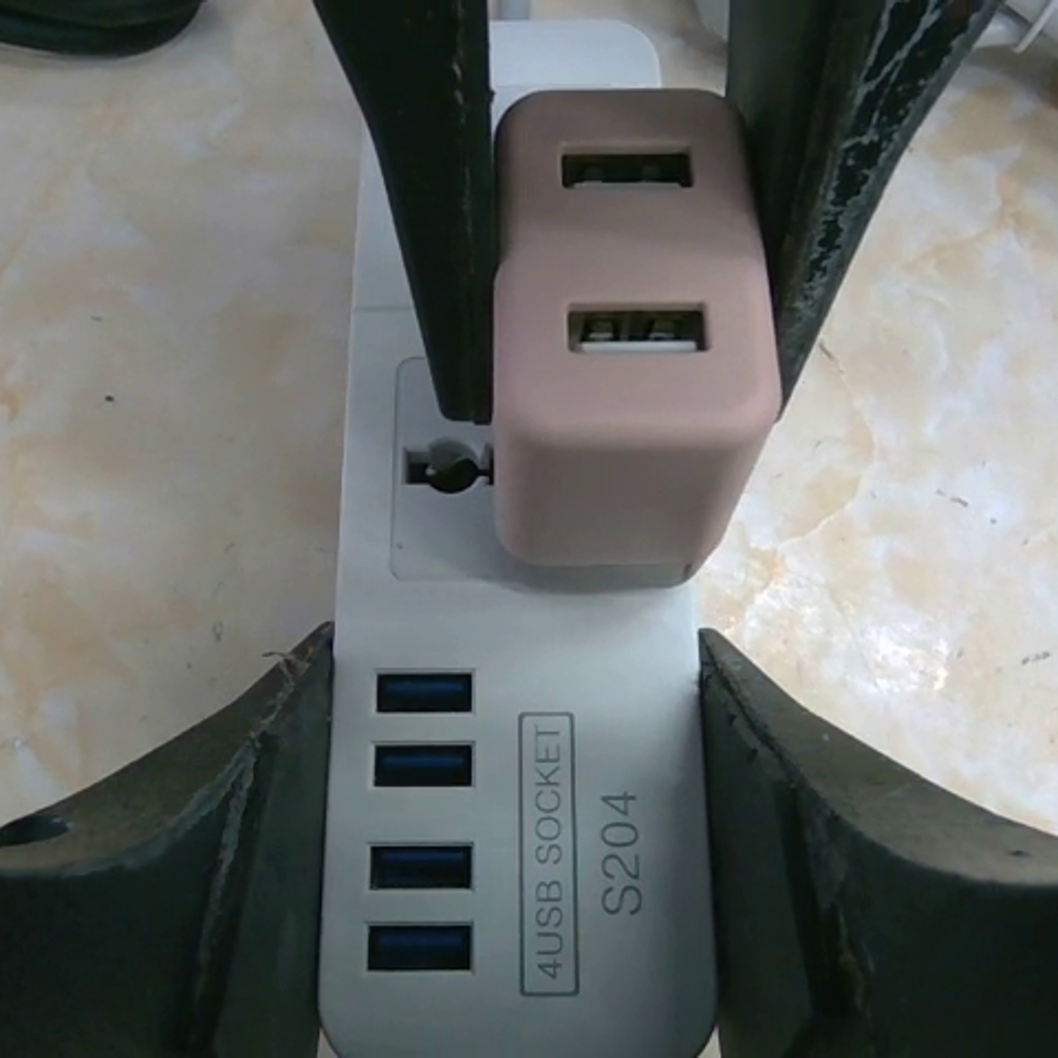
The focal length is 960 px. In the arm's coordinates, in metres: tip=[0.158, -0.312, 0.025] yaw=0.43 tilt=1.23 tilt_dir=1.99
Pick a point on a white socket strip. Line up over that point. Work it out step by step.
White socket strip: pixel (571, 926)
Spot straight below the gripper: (520, 652)
Error right in the image ≈ 0.005 m
Error up in the image ≈ -0.040 m
Image right, in the arm's axes = (cos(yaw), sin(yaw)) = (cos(0.43), sin(0.43)) = (0.909, 0.417)
Image up, in the arm's axes = (-sin(yaw), cos(yaw)) = (-0.417, 0.909)
Move = error right × image right + error up × image up = 0.005 × (0.909, 0.417) + (-0.040) × (-0.417, 0.909) = (0.021, -0.034) m
New position = tip + move = (0.158, -0.312) + (0.021, -0.034) = (0.179, -0.346) m
Distance to move = √(0.021² + (-0.034)²) = 0.040 m
Lined up already (within 0.02 m)? 0.040 ≥ 0.02, so no
